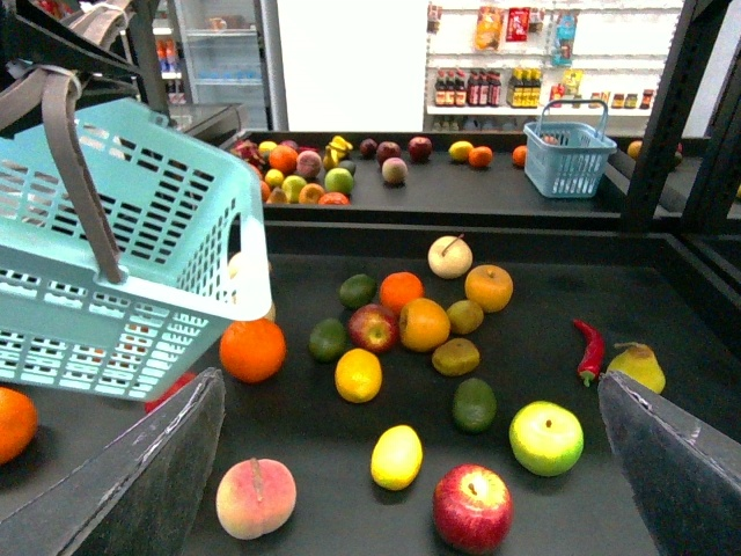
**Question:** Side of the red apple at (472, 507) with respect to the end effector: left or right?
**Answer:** right

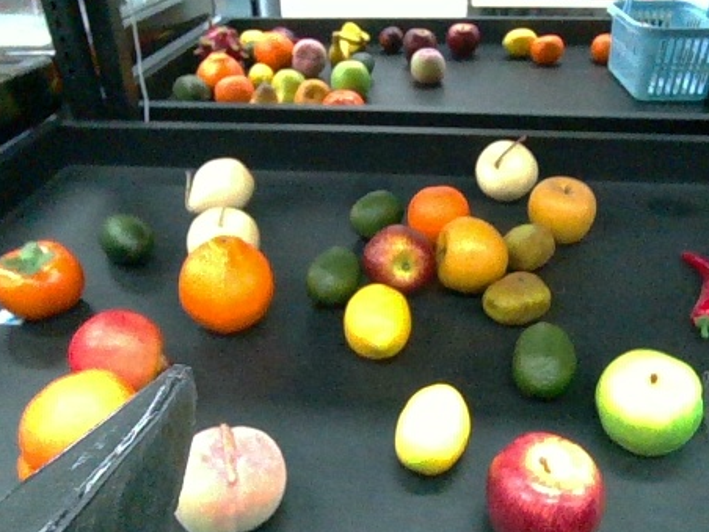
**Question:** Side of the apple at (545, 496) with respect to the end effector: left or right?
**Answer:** right

